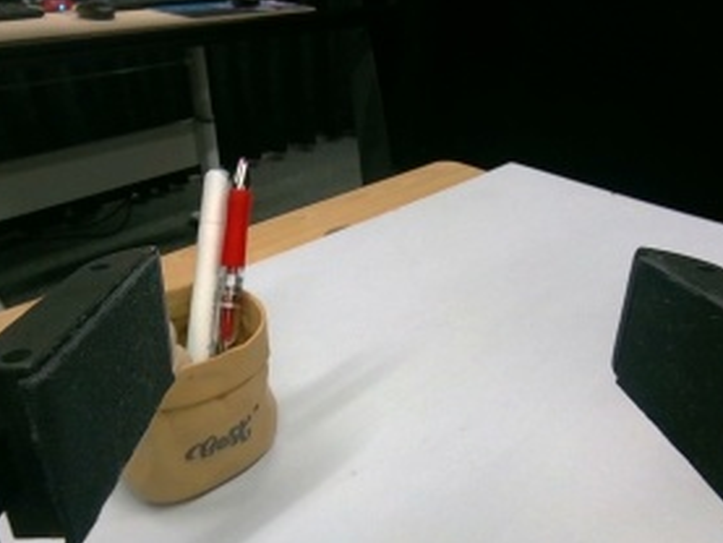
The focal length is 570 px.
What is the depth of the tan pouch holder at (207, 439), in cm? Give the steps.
Actual span ≈ 9.5 cm
Opposite edges: (180, 499), (260, 307)
Span in pixels = sqrt((260 - 180)^2 + (499 - 307)^2) = 208 px
Distance = focal length * actual span / span in pixels = 570 * 9.5 / 208 = 26.0 cm
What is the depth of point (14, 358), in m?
0.07
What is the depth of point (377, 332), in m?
0.39
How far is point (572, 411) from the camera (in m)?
0.32
